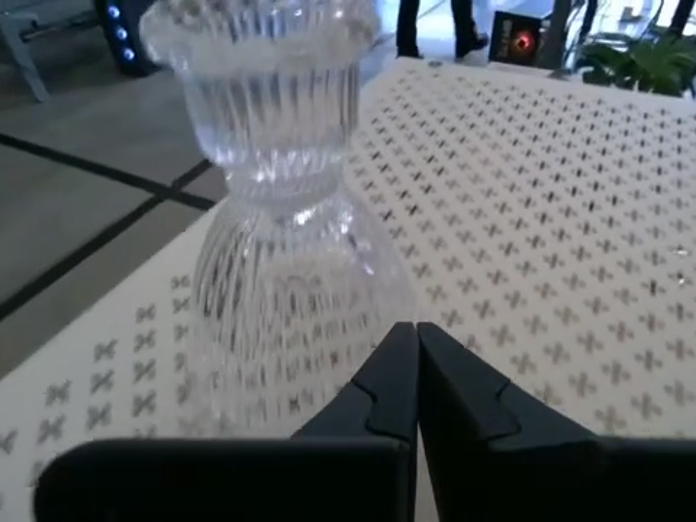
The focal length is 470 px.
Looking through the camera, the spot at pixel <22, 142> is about 239.6 cm away.
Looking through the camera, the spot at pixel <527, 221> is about 18.0 cm away.
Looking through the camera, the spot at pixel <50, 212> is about 192.9 cm away.
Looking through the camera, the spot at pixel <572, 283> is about 15.3 cm away.
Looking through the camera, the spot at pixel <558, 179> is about 20.3 cm away.
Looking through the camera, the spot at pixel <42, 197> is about 201.3 cm away.
